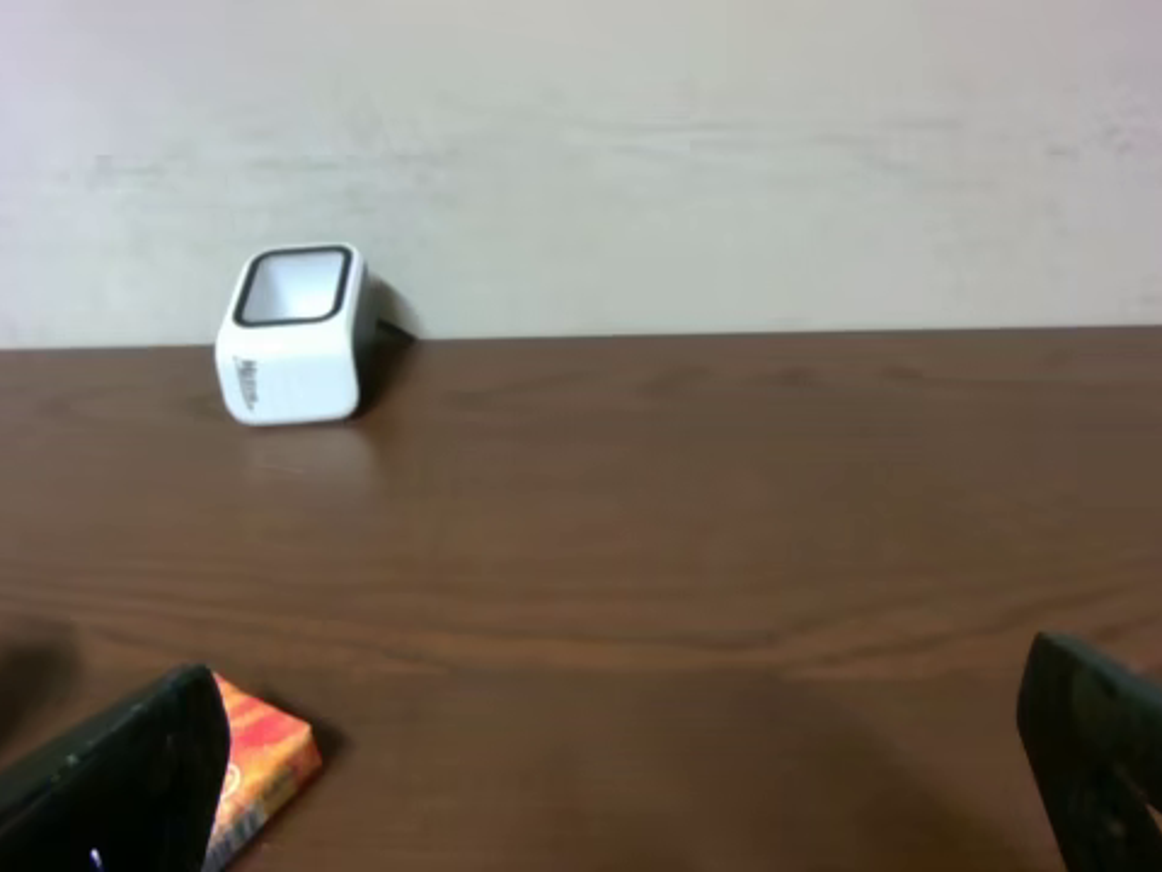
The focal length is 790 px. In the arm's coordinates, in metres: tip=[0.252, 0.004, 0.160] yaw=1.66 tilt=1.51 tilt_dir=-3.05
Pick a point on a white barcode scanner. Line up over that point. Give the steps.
White barcode scanner: at (294, 333)
Where the gripper would land: below the image
Gap right in the image ≈ -0.198 m
Gap up in the image ≈ 0.386 m
Image right, in the arm's axes = (cos(yaw), sin(yaw)) = (cos(1.66), sin(1.66)) = (-0.089, 0.996)
Image up, in the arm's axes = (-sin(yaw), cos(yaw)) = (-0.996, -0.089)
Move = gap right · image right + gap up · image up = -0.198 · (-0.089, 0.996) + 0.386 · (-0.996, -0.089) = (-0.367, -0.232) m
New position = tip + move = (0.252, 0.004) + (-0.367, -0.232) = (-0.115, -0.228) m
Distance to move = √((-0.367)² + (-0.232)²) = 0.434 m
Lined up before moving (within 0.02 m)? 0.434 ≥ 0.02, so no
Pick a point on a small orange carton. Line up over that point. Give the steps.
Small orange carton: at (255, 756)
Where the gripper would land: below the image
Gap right in the image ≈ -0.124 m
Gap up in the image ≈ 0.110 m
Image right, in the arm's axes = (cos(yaw), sin(yaw)) = (cos(1.66), sin(1.66)) = (-0.089, 0.996)
Image up, in the arm's axes = (-sin(yaw), cos(yaw)) = (-0.996, -0.089)
Move = gap right · image right + gap up · image up = -0.124 · (-0.089, 0.996) + 0.110 · (-0.996, -0.089) = (-0.099, -0.133) m
New position = tip + move = (0.252, 0.004) + (-0.099, -0.133) = (0.153, -0.129) m
Distance to move = √((-0.099)² + (-0.133)²) = 0.166 m
Lined up before moving (within 0.02 m)? 0.166 ≥ 0.02, so no
